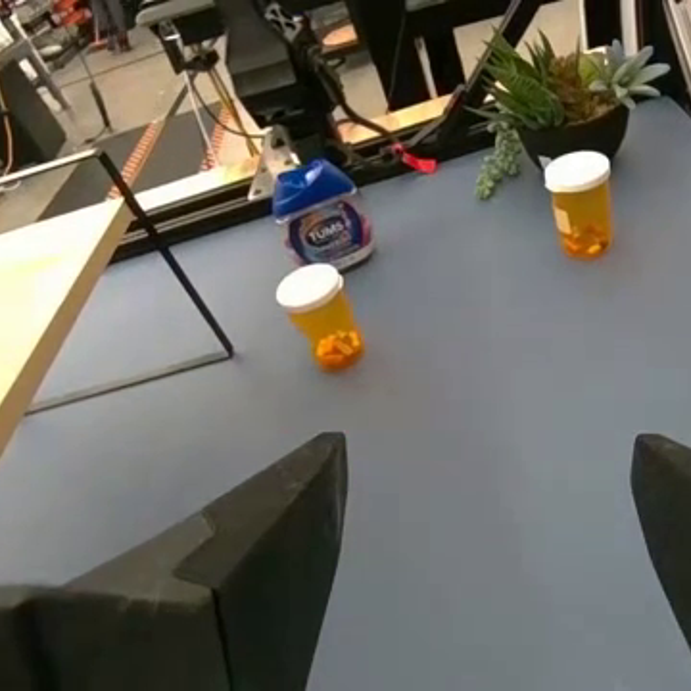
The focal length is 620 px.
<question>A gripper sweeps horizontally across the image from the left edge to the right edge. Which does it pass first, the white cap at pixel (576, 171) or the bottle at pixel (317, 210)?</question>
<answer>The bottle</answer>
<question>Would a hand coming straight in from the left edge of the frame pass the white cap at pixel (576, 171)'s horizontal position before reaching the bottle at pixel (317, 210)'s?</question>
<answer>No</answer>
